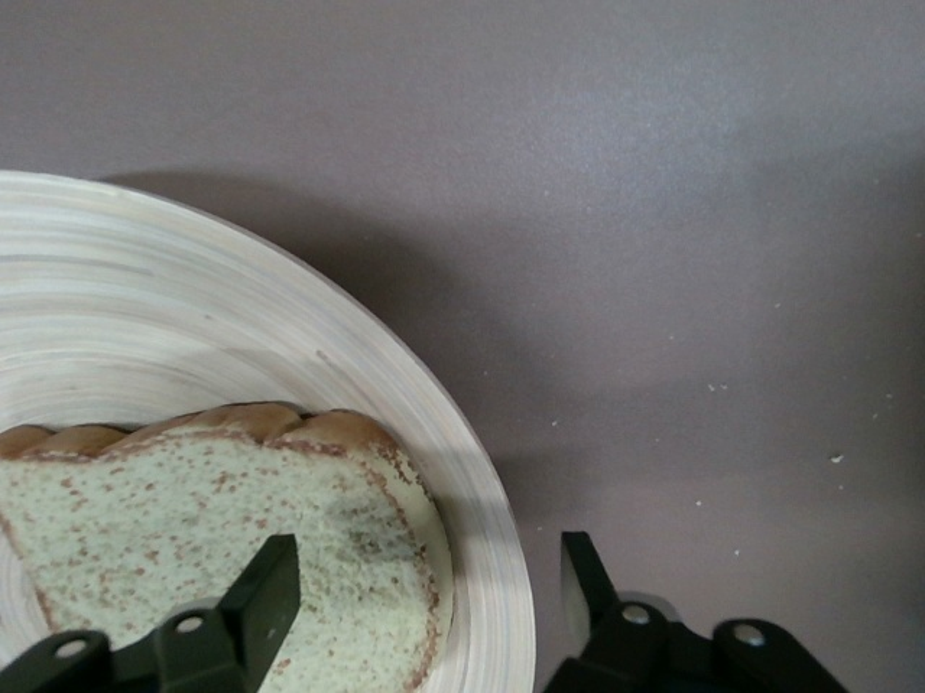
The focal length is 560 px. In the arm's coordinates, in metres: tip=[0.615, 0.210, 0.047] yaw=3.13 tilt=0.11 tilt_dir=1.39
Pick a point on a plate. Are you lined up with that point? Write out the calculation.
Plate: pixel (149, 311)
Going straight down, the gripper lands at: (430, 537)
Error right in the image ≈ -0.086 m
Error up in the image ≈ 0.070 m
Image right, in the arm's axes = (cos(yaw), sin(yaw)) = (cos(3.13), sin(3.13)) = (-1.000, 0.012)
Image up, in the arm's axes = (-sin(yaw), cos(yaw)) = (-0.012, -1.000)
Move = error right * image right + error up * image up = -0.086 * (-1.000, 0.012) + 0.070 * (-0.012, -1.000) = (0.085, -0.071) m
Goal = tip + move = (0.615, 0.210) + (0.085, -0.071) = (0.700, 0.139) m
Distance to move = sqrt(0.085^2 + (-0.071)^2) = 0.111 m
Lined up (within 0.02 m)? 0.111 >= 0.02, so no
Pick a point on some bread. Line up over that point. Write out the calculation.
Bread: pixel (133, 526)
Going straight down, the gripper lands at: (430, 537)
Error right in the image ≈ -0.096 m
Error up in the image ≈ 0.001 m
Image right, in the arm's axes = (cos(yaw), sin(yaw)) = (cos(3.13), sin(3.13)) = (-1.000, 0.012)
Image up, in the arm's axes = (-sin(yaw), cos(yaw)) = (-0.012, -1.000)
Move = error right * image right + error up * image up = -0.096 * (-1.000, 0.012) + 0.001 * (-0.012, -1.000) = (0.096, -0.002) m
Goal = tip + move = (0.615, 0.210) + (0.096, -0.002) = (0.711, 0.208) m
Distance to move = sqrt(0.096^2 + (-0.002)^2) = 0.096 m
Lined up before the move (within 0.02 m)? 0.096 >= 0.02, so no
